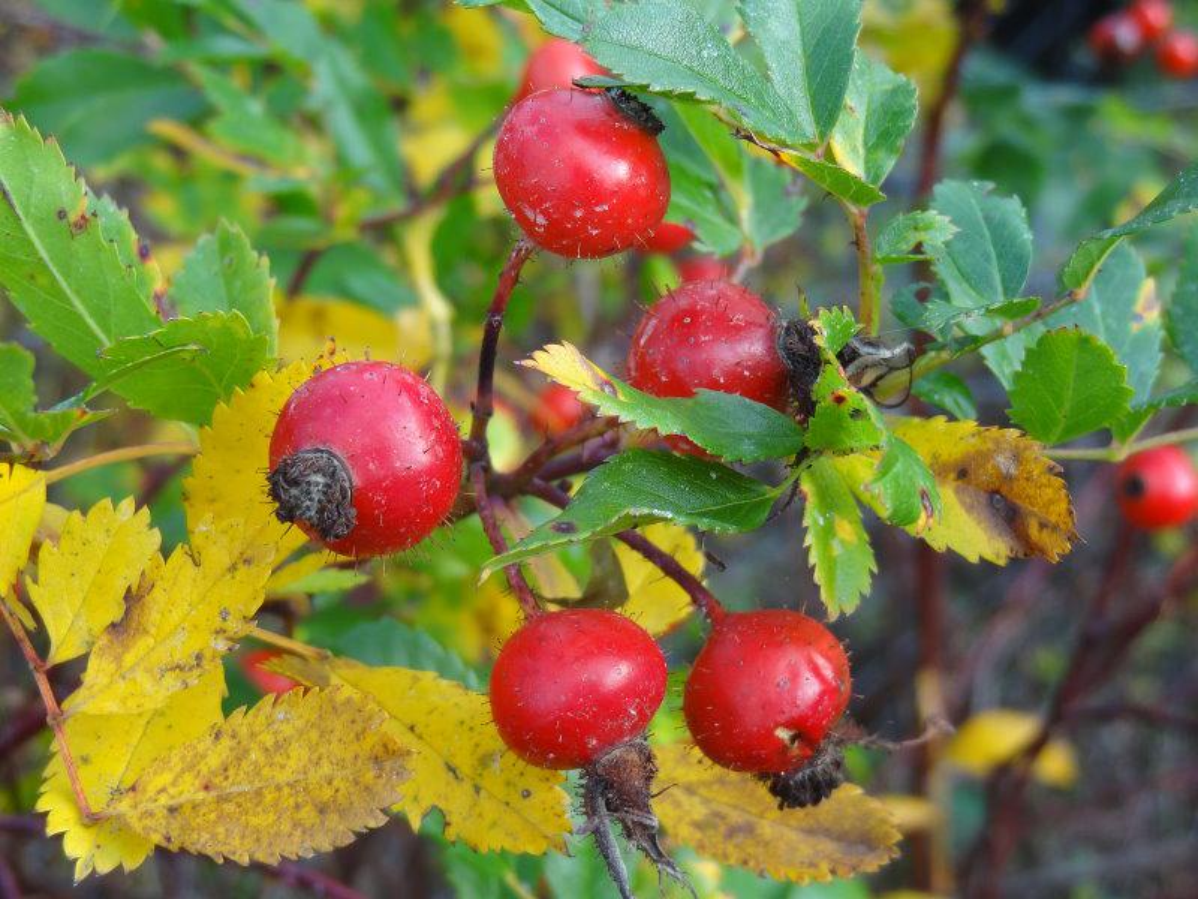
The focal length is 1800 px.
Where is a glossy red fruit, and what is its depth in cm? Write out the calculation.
Location: (364, 459)
Edge pixels: (352, 363), (376, 555)
Apparent size = √((376 − 352)² + (555 − 363)²) = 193 px
True size ≈ 1.3 cm
Distance from the camera = focal length × true size / apparent size = 1800 × 1.3 / 193 = 12.1 cm
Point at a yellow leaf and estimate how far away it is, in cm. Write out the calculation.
Location: (270, 779)
Edge pixels: (120, 818), (402, 749)
Apparent size = √((402 − 120)² + (818 − 749)²) = 290 px
True size ≈ 2.0 cm
Distance from the camera = focal length × true size / apparent size = 1800 × 2.0 / 290 = 12.4 cm
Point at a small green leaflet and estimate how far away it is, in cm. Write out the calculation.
Location: (650, 501)
Edge pixels: (485, 567), (785, 486)
Apparent size = √((785 − 485)² + (567 − 486)²) = 311 px
True size ≈ 2.1 cm
Distance from the camera = focal length × true size / apparent size = 1800 × 2.1 / 311 = 12.2 cm
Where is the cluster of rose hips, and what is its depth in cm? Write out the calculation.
Location: (682, 348)
Edge pixels: (532, 60), (676, 869)
Apparent size = √((676 − 532)² + (869 − 60)²) = 822 px
True size ≈ 5.7 cm
Distance from the camera = focal length × true size / apparent size = 1800 × 5.7 / 822 = 12.5 cm
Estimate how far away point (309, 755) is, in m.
0.12
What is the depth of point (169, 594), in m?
0.13
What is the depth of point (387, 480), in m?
0.12
